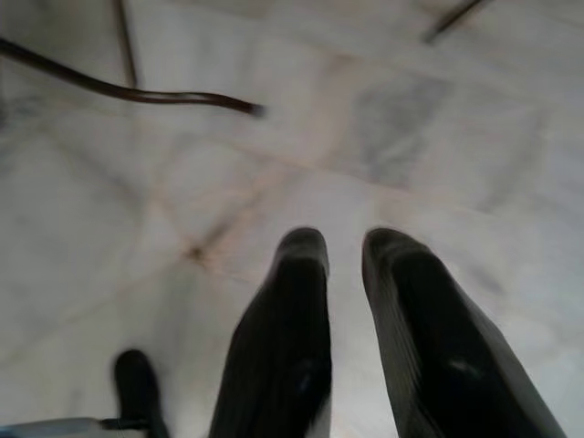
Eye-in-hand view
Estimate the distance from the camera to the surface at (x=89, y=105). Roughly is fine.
33 inches
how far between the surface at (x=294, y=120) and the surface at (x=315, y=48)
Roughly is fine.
7 inches
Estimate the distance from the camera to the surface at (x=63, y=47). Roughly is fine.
34 inches
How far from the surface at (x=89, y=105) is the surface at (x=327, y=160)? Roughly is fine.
22 inches
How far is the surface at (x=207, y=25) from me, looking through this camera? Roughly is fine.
33 inches
